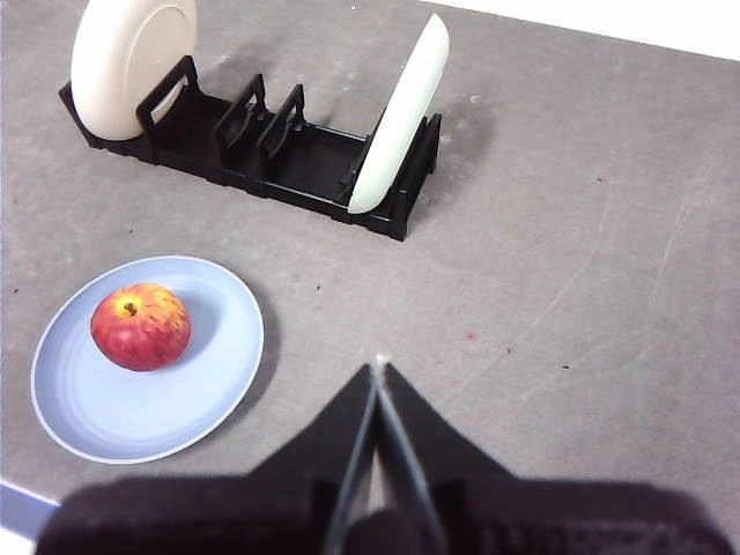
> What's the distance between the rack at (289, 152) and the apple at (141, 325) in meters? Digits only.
0.282
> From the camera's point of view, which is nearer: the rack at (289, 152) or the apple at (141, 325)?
apple
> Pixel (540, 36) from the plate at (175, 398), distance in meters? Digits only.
0.669
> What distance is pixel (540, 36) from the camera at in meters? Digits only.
0.744
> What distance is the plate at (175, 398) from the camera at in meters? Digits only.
0.462
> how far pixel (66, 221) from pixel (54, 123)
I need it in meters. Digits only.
0.164
